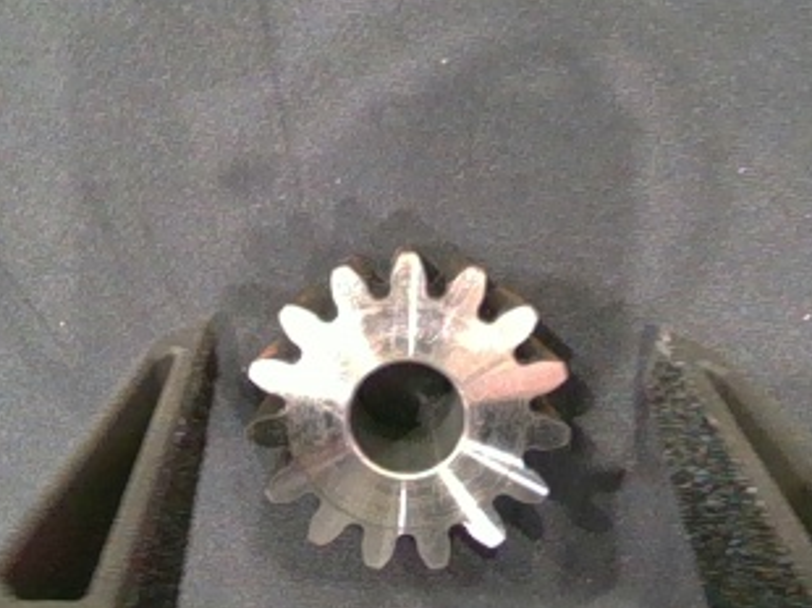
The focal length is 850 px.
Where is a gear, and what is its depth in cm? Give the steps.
Location: (409, 423)
Endpoints: (392, 272), (438, 567)
Span in the image = sqrt((438 - 392)^2 + (567 - 272)^2) = 299 px
Real span: about 4.2 cm
Distance from the camera = focal length * real span / span in the image = 850 * 4.2 / 299 = 11.9 cm
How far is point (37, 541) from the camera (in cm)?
8.3
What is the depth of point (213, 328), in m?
0.13
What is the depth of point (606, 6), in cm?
12.2
